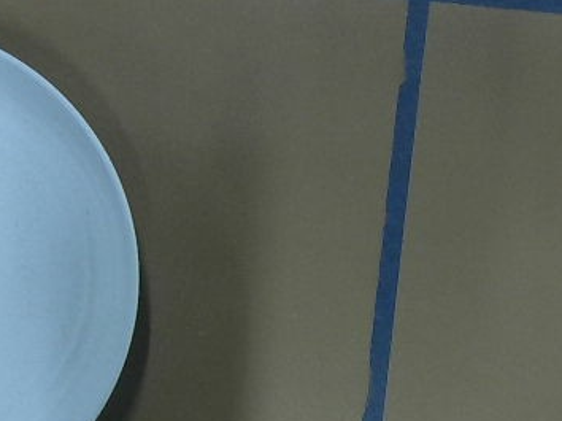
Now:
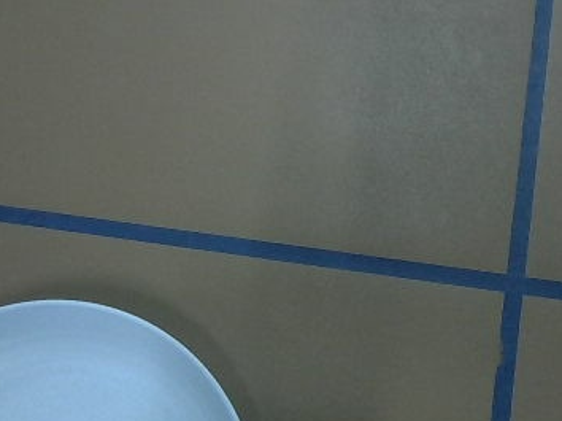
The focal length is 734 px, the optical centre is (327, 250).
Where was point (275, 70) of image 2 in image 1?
out of view
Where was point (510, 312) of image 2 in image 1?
[415, 22]
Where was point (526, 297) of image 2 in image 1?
[433, 4]
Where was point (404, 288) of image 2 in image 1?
out of view
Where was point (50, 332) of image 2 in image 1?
out of view
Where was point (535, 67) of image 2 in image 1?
out of view
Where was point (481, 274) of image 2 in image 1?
out of view
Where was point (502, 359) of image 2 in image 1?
[405, 76]
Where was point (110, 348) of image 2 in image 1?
out of view
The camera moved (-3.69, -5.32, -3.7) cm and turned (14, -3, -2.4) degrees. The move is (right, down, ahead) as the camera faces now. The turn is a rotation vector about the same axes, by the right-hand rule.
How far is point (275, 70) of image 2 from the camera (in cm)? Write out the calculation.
Same point in image 1: out of view, so can't triangulate
Depth ≈ 45.0 cm
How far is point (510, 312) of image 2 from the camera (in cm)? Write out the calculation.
Same point in image 1: (415, 22)
Lens distortion: small
With the camera's turn undone = (415, 22) rotated by (-14, 3, 2.4) degrees = (455, 212)
Parallax in y = 212 - 312 = -100 px
Pixels from centre = 212 - 250 = -38 px
Depth = (focal length * move down - pixels from centre * move ahead) / parallax = (734 * (-5.32) - (-38) * (-3.7)) / (-100) = (-3904.88 - 140.6) / (-100) = -4045.48 / (-100) = 40.5 cm
